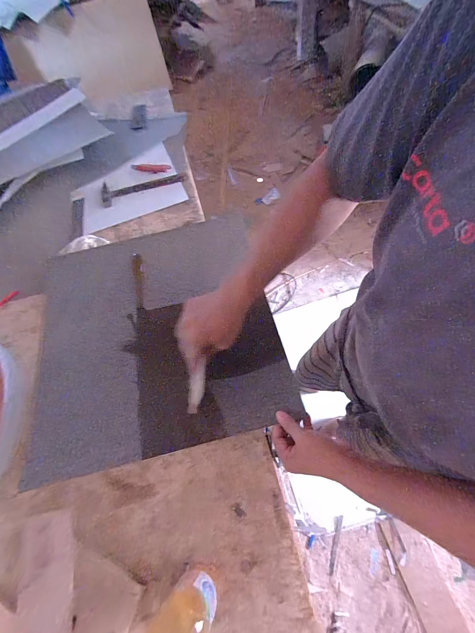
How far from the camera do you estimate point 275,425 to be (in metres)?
0.488

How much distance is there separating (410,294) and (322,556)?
1.164m

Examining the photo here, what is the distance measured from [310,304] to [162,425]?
3.775 feet

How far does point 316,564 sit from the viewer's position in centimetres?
101.6

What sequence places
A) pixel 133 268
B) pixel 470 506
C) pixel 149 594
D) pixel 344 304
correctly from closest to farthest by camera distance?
pixel 470 506, pixel 149 594, pixel 133 268, pixel 344 304

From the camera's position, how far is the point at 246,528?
47.3cm

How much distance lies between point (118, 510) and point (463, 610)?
4.165 feet

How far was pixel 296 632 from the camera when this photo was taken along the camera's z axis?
1.325 feet

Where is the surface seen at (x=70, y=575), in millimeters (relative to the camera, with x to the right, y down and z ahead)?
(-272, 421, 445)

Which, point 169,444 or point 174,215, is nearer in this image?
point 169,444

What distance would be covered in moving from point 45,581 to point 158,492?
8.00 inches

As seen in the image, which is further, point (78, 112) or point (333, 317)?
point (333, 317)

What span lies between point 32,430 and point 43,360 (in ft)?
0.494

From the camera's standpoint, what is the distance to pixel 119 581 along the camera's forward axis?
449 millimetres

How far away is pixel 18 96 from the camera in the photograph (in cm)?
92.0

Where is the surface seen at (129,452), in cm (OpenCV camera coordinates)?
(-19.0, 23.8, 47.5)

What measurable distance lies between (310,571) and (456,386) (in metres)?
1.096

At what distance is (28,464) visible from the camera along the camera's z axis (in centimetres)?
51.1

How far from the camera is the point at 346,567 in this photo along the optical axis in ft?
3.312

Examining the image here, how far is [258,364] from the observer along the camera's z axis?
53.7 cm

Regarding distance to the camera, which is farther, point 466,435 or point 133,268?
point 133,268

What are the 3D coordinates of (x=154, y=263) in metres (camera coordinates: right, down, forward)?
(-0.200, -0.128, 0.646)

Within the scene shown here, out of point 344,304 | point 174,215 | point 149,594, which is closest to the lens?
point 149,594
